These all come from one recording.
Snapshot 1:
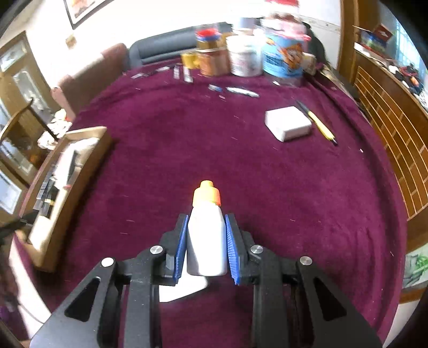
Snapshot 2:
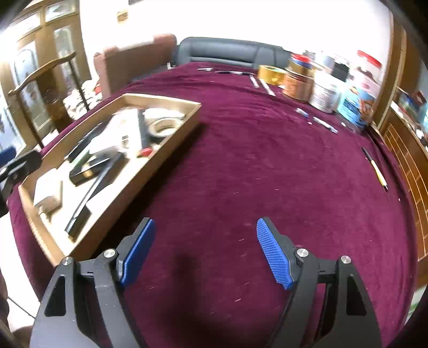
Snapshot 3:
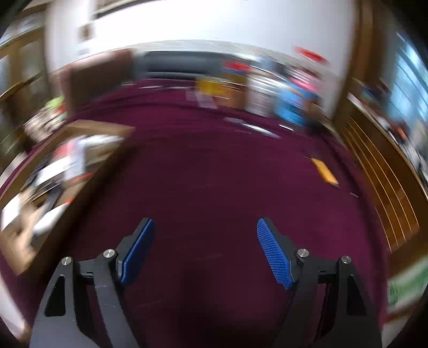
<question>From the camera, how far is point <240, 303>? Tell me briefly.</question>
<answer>Its depth is about 13.0 cm.</answer>
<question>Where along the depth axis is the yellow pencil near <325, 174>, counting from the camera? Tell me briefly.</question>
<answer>I'd estimate 27.3 cm.</answer>
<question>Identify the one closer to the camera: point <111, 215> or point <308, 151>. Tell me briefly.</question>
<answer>Pretty sure it's point <111, 215>.</answer>
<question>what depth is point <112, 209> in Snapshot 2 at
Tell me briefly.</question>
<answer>14.0 cm, roughly.</answer>
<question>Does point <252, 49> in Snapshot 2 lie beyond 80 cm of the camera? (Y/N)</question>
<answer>Y.</answer>
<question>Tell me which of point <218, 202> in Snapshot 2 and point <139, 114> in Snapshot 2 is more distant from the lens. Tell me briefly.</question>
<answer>Point <139, 114> in Snapshot 2, it's more distant.</answer>
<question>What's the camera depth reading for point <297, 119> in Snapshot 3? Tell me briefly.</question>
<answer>Somewhere near 35.8 cm.</answer>
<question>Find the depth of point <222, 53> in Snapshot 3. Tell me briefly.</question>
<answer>Depth: 119.8 cm.</answer>
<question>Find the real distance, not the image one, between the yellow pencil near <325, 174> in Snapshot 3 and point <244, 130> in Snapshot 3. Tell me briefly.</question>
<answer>Around 20.5 cm, point to point.</answer>
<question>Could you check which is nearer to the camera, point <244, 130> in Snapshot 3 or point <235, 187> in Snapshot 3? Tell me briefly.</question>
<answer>Point <235, 187> in Snapshot 3, I think.</answer>
